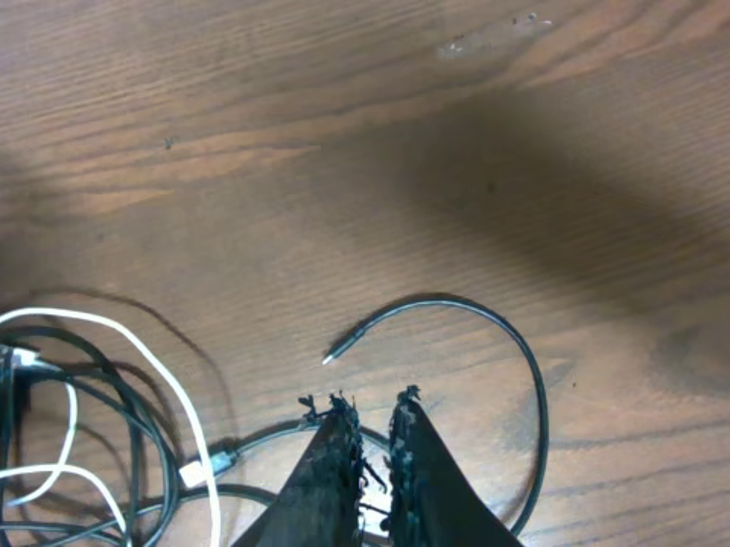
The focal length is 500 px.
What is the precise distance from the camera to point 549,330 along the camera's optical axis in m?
0.298

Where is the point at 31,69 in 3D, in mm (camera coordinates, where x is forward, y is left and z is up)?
(368, 252, 155)

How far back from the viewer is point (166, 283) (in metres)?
0.323

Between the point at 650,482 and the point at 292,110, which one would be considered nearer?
the point at 650,482

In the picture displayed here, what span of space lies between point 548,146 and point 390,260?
0.129 metres

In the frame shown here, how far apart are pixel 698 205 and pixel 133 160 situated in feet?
1.233

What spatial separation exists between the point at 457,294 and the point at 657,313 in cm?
12.0

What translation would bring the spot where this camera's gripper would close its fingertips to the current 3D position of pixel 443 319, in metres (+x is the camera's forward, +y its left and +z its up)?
(0.209, -0.048, 0.006)

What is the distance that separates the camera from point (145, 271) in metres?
0.326

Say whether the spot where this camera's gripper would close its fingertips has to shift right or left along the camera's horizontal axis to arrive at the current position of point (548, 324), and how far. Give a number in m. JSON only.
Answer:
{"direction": "right", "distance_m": 0.111}

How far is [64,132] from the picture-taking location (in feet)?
1.161

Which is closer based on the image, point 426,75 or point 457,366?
point 457,366

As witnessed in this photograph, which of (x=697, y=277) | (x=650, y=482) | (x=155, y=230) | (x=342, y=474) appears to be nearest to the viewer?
(x=342, y=474)

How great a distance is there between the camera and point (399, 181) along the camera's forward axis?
0.325 m

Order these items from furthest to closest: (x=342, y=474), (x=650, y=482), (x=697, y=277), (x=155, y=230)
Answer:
(x=155, y=230) → (x=697, y=277) → (x=650, y=482) → (x=342, y=474)

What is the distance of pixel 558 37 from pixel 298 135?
19.2 centimetres

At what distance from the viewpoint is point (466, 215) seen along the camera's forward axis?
0.317 meters

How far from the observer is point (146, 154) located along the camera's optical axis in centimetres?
34.5

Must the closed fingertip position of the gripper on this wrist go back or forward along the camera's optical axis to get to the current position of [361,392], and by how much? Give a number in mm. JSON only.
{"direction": "forward", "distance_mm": 204}

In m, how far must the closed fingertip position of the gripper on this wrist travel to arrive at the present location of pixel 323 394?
0.211

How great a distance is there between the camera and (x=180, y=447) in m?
0.301

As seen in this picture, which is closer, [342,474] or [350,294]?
[342,474]

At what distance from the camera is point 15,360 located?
1.048ft

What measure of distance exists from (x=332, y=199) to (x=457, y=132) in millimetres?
95

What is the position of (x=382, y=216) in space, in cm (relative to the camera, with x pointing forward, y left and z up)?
(32.1, -1.1, 3.7)

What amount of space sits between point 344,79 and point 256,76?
6.4cm

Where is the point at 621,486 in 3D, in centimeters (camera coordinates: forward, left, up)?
(27.7, -14.5, -12.1)
